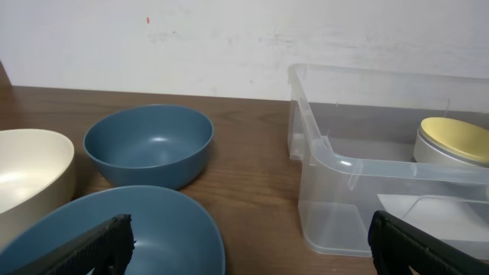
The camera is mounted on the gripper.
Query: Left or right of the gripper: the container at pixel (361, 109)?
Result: That's right.
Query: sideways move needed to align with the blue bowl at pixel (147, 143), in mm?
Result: It comes to 161 millimeters to the left.
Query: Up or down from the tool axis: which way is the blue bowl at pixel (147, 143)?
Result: To aim directly at the blue bowl at pixel (147, 143), the end effector must shift, in its own frame, down.
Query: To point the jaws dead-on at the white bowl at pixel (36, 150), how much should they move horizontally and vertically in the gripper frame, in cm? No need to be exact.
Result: The gripper should go 28 centimeters to the left and 9 centimeters down.
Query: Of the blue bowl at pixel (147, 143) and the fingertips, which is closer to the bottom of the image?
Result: The fingertips are closer to the bottom edge than the blue bowl at pixel (147, 143).
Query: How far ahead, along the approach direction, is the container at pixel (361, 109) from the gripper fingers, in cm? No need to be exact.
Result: Roughly 35 centimeters ahead of the tips.
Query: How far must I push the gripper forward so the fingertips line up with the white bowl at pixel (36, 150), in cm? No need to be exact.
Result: Looks like 22 centimeters.
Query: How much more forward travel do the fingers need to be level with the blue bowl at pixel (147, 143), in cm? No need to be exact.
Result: About 28 centimeters, forward only.
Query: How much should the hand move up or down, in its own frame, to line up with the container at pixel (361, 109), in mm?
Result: The up/down offset of the container at pixel (361, 109) from the tool axis, in gripper coordinates, is 76 millimeters down.
